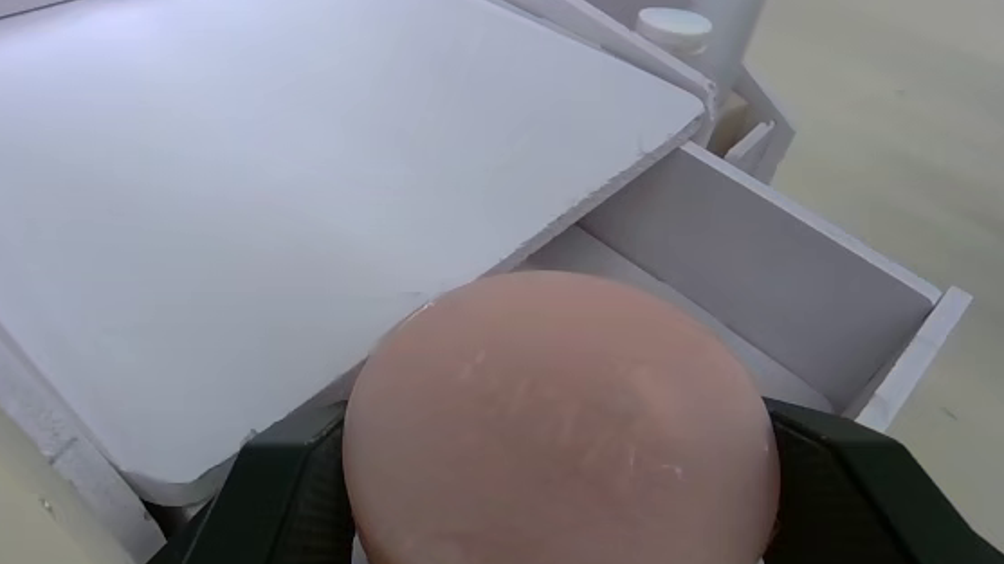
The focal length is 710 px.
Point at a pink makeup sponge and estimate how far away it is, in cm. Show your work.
Location: (559, 458)
Edges: (357, 523), (768, 420)
Size in the image = √((768 - 357)² + (523 - 420)²) = 424 px
True size ≈ 5.4 cm
Depth = focal length · true size / size in the image = 710 · 5.4 / 424 = 9.0 cm
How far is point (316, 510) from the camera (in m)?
0.08
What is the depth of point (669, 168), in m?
0.17
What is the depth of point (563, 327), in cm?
9.7
